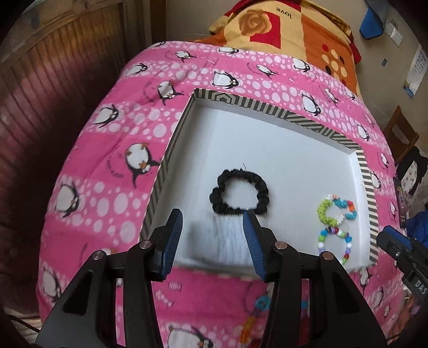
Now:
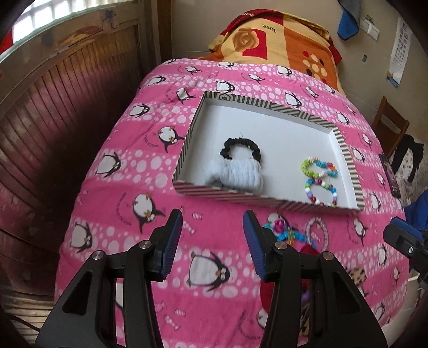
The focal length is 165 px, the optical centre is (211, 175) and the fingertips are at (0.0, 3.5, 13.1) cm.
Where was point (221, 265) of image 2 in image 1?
[203, 338]
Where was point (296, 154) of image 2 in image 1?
[313, 190]
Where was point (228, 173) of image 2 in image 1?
[219, 246]
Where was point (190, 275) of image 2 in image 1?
[168, 345]
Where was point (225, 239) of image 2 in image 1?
[210, 311]
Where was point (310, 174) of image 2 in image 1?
[328, 221]
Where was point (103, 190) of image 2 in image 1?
[64, 235]
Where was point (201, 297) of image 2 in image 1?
out of view
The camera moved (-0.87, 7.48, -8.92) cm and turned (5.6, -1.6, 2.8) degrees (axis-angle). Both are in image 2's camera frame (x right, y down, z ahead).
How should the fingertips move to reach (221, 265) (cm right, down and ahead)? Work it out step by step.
Same point in image 1: (203, 338)
Lens distortion: too large to triangulate
Depth by eye ≈ 18.4 cm
Right of the camera ≈ 1.2 cm
Down from the camera ≈ 11.3 cm
Offset = (right, down, depth) − fingertips = (1.2, 11.3, 18.4) − (0.0, 3.5, 13.1) = (1.2, 7.8, 5.3) cm
If I closed now, would that point be between the fingertips? no
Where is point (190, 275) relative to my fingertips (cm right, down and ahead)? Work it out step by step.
Same point in image 1: (168, 345)
Lens distortion: too large to triangulate
Depth by eye ≈ 17.4 cm
Right of the camera ≈ -2.7 cm
Down from the camera ≈ 12.2 cm
Offset = (right, down, depth) − fingertips = (-2.7, 12.2, 17.4) − (0.0, 3.5, 13.1) = (-2.7, 8.7, 4.3) cm
If I closed now, would that point be between the fingertips? no
